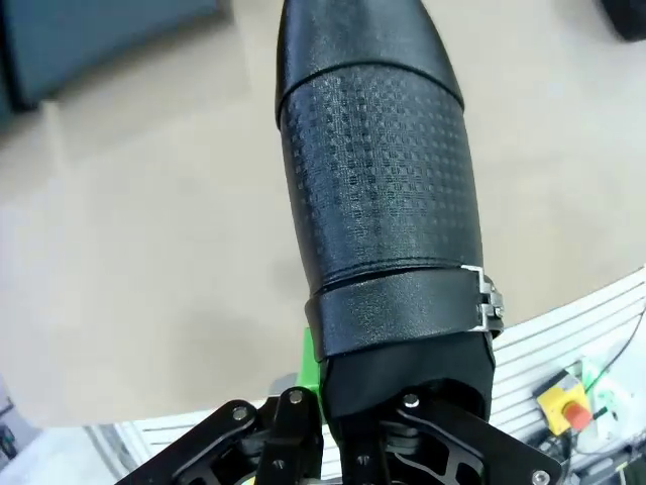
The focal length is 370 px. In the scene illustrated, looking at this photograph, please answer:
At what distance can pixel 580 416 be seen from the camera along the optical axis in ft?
1.374

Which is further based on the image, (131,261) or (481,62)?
(131,261)

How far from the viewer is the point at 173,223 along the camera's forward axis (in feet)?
1.091

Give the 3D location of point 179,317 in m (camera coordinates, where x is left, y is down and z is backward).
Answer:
(0.148, 0.071, -0.351)

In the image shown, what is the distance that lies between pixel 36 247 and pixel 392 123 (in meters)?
0.426

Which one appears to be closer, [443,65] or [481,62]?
[443,65]

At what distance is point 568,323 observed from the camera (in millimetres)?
498

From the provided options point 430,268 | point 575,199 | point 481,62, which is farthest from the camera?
point 575,199

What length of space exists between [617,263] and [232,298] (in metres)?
0.440

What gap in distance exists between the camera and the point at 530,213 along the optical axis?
33.1 centimetres

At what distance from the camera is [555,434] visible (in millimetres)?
466

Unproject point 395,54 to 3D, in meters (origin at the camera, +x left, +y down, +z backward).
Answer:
(-0.023, -0.063, -0.107)

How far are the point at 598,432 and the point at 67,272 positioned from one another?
0.901 m

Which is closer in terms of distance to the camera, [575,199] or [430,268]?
[430,268]

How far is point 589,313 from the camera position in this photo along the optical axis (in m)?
0.495

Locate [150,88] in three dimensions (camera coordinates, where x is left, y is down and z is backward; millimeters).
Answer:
(168, -155, -305)

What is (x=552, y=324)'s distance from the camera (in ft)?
1.633

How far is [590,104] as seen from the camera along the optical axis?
12.07 inches

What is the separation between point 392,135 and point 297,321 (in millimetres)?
270

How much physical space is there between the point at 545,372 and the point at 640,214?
30.8 centimetres

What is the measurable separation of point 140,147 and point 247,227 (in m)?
0.135

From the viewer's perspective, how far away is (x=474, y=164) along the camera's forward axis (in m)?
0.323

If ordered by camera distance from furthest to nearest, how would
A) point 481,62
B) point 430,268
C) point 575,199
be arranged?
point 575,199
point 481,62
point 430,268
